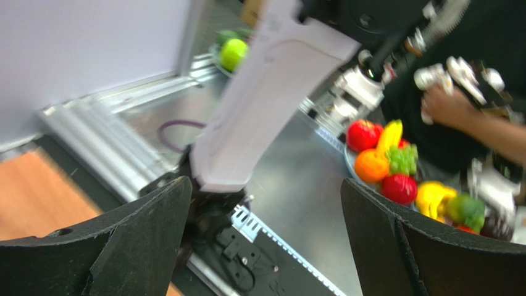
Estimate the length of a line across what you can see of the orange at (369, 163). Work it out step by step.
Physical size ≈ 7.4 cm
Opposite edges: (359, 153), (383, 177)
Size in pixels = √((383 − 359)² + (177 − 153)²) = 34 px
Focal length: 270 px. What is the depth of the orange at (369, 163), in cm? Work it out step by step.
Distance from the camera = focal length × physical size ÷ size in pixels = 270 × 7.4 ÷ 34 = 58.8 cm
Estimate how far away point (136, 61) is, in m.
0.522
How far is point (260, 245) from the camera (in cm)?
42.4
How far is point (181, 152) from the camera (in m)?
0.485
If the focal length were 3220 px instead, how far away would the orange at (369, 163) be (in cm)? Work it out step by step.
Distance from the camera = focal length × physical size ÷ size in pixels = 3220 × 7.4 ÷ 34 = 700.8 cm
